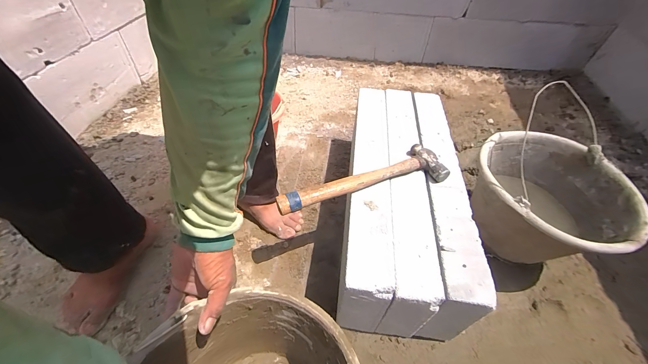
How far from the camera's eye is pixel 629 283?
25.87 inches

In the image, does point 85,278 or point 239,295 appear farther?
point 85,278

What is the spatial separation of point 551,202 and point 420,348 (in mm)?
477

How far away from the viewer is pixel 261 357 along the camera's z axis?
1.625ft

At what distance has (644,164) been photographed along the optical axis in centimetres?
87.2

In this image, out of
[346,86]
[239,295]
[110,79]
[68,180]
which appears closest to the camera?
[239,295]

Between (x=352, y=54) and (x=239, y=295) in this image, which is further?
(x=352, y=54)

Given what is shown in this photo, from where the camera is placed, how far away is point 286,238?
0.663m

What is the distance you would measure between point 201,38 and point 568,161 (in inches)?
30.39

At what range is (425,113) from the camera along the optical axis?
0.717 meters

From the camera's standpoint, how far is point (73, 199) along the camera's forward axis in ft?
1.427

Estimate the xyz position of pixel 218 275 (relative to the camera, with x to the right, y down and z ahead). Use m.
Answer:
(-0.133, 0.118, 0.346)

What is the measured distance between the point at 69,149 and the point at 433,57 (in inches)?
50.90

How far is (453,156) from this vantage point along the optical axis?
61.1cm

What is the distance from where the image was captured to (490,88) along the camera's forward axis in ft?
3.775

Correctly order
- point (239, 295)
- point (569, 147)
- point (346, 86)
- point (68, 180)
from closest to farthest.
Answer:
point (239, 295) < point (68, 180) < point (569, 147) < point (346, 86)

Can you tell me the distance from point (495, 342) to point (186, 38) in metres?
0.720

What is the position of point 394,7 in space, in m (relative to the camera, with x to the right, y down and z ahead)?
(0.288, -0.716, 1.123)

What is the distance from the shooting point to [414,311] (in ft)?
1.422

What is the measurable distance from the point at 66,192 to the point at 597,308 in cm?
105.0

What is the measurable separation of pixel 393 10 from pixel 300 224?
3.241ft

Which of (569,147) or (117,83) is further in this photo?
(117,83)

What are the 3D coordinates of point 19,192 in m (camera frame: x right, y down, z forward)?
(-0.415, 0.014, 0.374)
